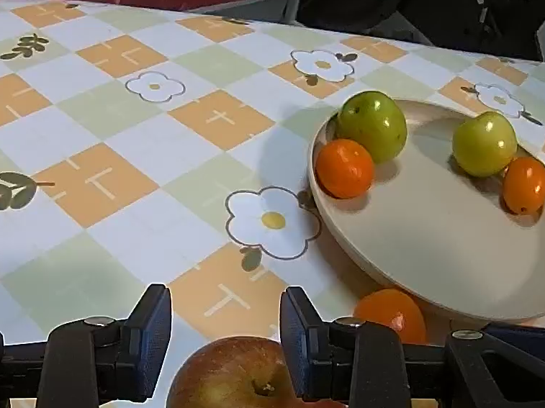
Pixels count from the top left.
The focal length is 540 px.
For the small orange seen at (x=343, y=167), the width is 36 mm.
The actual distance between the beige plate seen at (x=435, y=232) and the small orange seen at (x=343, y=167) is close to 73 mm.
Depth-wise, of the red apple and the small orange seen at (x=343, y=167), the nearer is the red apple.
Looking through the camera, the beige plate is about 313 mm away.
